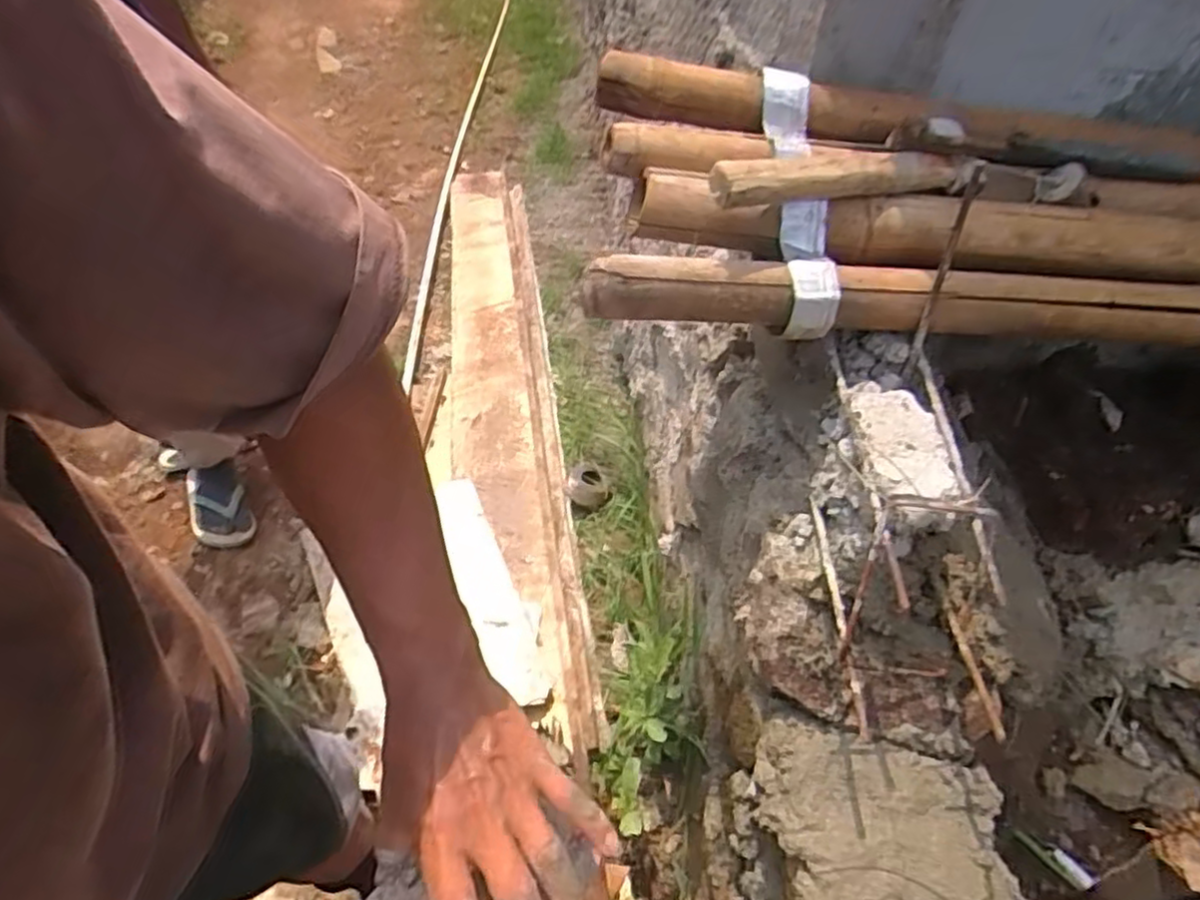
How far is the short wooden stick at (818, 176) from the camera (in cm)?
62.2
